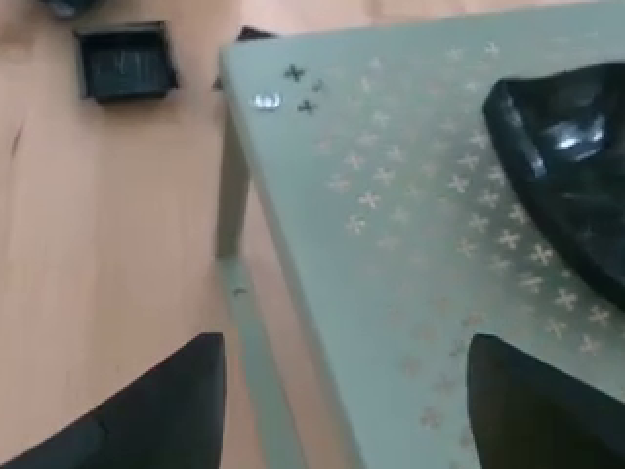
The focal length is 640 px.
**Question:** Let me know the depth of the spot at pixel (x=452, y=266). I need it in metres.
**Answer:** Approximately 0.196m.

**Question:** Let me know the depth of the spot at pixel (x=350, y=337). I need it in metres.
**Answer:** Approximately 0.178m.

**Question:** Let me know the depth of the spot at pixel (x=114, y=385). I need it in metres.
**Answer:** Approximately 0.309m.

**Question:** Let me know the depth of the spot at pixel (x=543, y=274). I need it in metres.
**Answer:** Approximately 0.199m.

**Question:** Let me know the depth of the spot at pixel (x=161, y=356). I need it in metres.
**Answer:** Approximately 0.320m.

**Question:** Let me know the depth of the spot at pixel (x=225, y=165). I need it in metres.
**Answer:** Approximately 0.282m.

